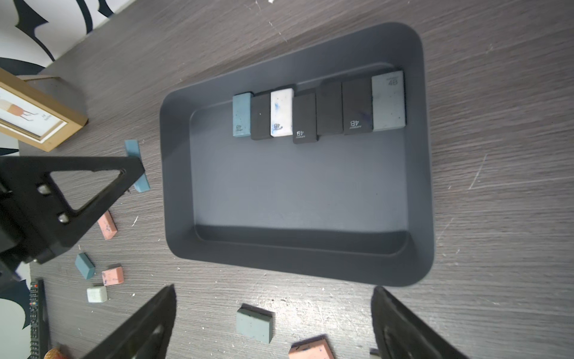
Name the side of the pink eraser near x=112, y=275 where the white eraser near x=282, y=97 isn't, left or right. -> Left.
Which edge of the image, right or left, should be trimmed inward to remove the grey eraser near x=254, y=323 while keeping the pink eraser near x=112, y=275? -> Right.
